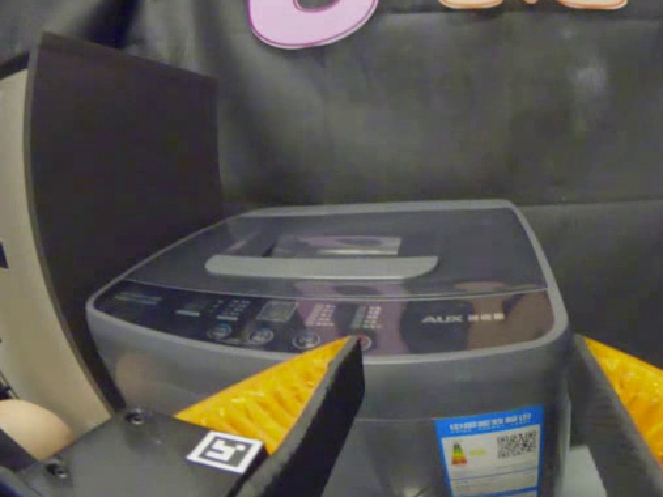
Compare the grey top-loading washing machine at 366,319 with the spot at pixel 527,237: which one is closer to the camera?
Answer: The grey top-loading washing machine at 366,319
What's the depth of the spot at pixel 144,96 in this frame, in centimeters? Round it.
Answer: Roughly 40 centimeters
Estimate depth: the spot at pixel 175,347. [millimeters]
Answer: Roughly 258 millimeters
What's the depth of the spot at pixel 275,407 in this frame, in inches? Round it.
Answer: Roughly 4 inches
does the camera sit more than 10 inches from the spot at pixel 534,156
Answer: Yes
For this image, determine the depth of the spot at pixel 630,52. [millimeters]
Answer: Roughly 495 millimeters
